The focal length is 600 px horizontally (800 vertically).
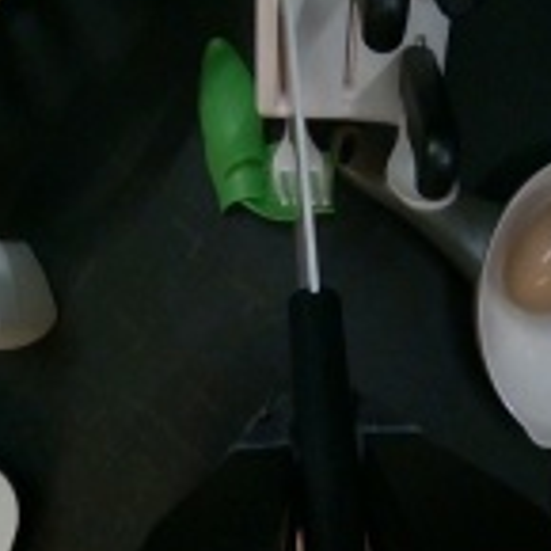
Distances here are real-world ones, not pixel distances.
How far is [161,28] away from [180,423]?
0.173 meters

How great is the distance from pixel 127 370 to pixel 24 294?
0.215 ft

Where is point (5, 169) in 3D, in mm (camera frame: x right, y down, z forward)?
(-158, -46, 358)

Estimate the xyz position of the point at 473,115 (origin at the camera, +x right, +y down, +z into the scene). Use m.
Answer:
(0.114, -0.068, 0.347)

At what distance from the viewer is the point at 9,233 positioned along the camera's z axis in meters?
0.357

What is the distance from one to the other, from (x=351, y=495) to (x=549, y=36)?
307mm

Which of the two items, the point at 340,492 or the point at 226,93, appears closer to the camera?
the point at 340,492

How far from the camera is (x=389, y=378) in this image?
34.6 centimetres

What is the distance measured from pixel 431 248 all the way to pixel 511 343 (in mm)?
60

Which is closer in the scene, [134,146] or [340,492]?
[340,492]

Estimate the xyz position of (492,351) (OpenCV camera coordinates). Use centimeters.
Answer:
(11.8, 3.1, 32.0)

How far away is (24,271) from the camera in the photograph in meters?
0.331

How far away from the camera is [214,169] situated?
345mm

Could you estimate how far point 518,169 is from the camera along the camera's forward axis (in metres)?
0.345

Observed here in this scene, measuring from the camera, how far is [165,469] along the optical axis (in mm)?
352

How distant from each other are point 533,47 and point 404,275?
0.122 m

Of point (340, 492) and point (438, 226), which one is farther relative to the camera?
point (438, 226)

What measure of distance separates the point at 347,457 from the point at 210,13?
0.933 ft

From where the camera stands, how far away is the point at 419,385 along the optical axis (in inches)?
13.60

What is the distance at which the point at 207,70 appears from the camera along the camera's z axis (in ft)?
1.144

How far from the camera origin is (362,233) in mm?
348
